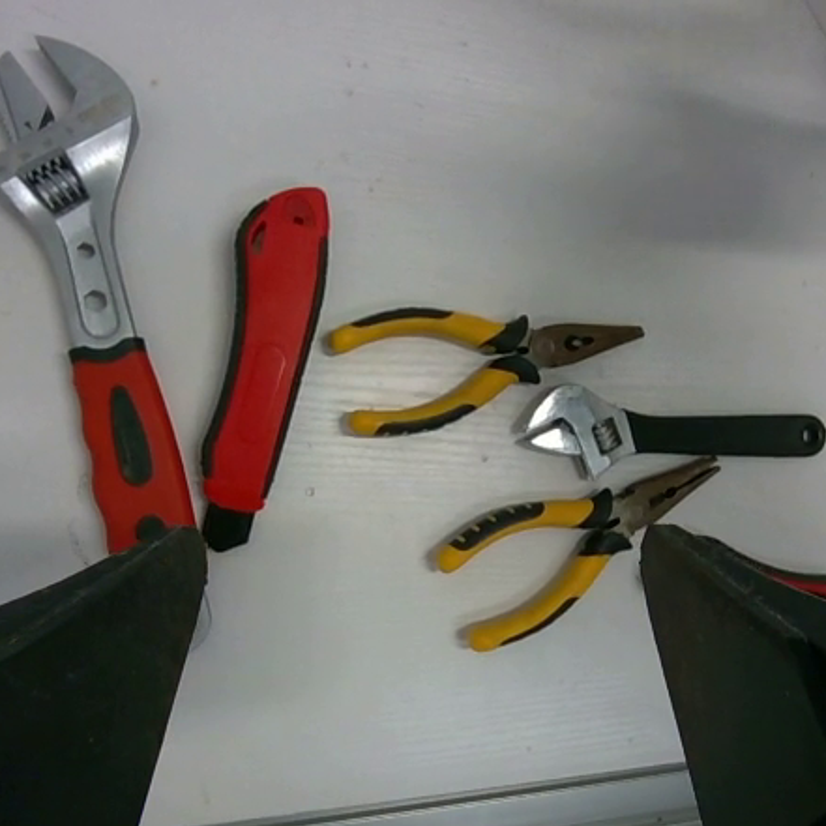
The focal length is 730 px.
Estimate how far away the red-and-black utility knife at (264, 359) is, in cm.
31.1
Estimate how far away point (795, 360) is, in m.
0.416
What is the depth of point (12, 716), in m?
0.085
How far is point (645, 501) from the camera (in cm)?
37.4
